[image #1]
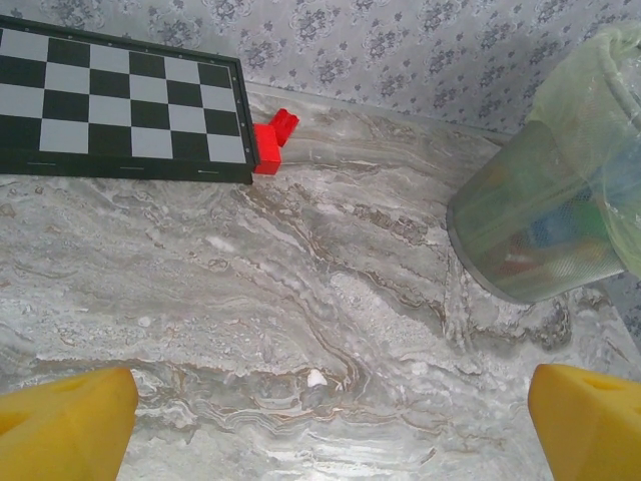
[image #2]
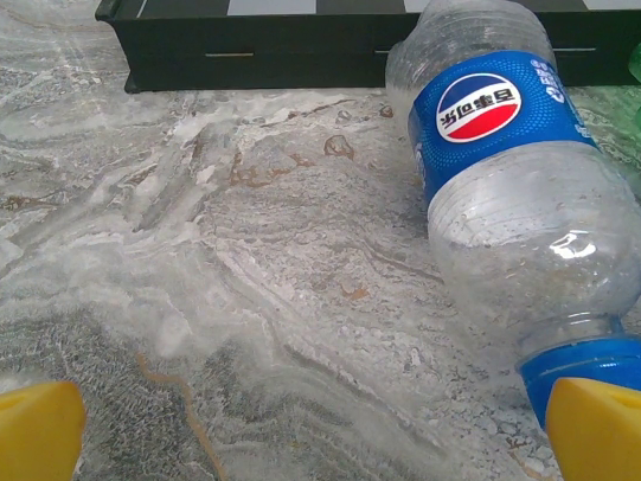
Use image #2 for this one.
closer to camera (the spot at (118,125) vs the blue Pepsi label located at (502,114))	The blue Pepsi label located at (502,114).
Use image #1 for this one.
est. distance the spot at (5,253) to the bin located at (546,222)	55.9 centimeters.
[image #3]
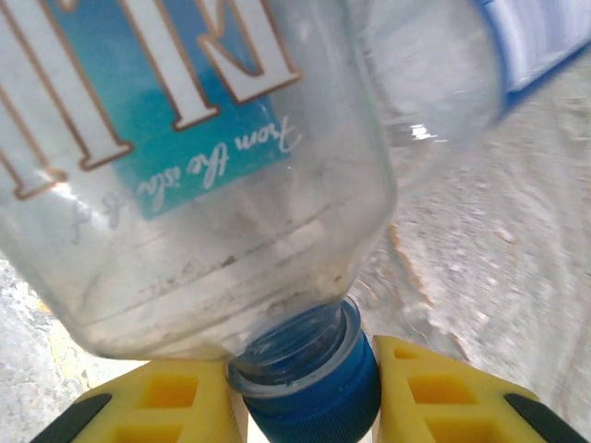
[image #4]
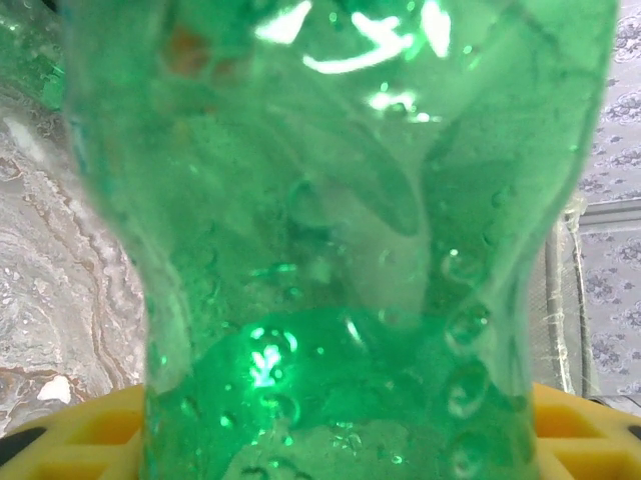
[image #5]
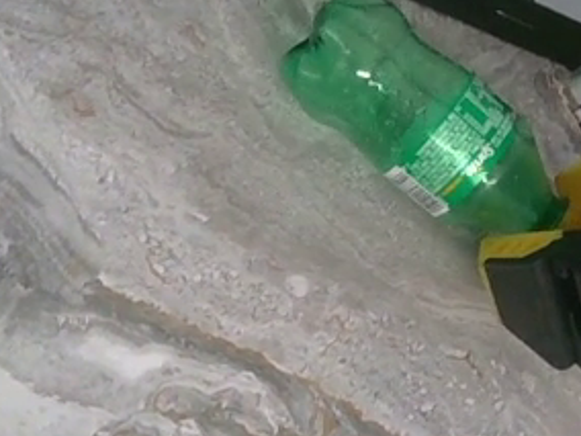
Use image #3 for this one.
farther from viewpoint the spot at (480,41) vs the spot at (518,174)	The spot at (518,174).
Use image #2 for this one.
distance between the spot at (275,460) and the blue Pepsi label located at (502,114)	12.5 centimeters.
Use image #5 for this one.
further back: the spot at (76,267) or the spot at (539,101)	The spot at (539,101).
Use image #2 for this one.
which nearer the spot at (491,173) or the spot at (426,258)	The spot at (491,173).
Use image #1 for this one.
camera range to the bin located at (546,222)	45.7 centimeters.
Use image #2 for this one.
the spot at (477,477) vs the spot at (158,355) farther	The spot at (158,355).
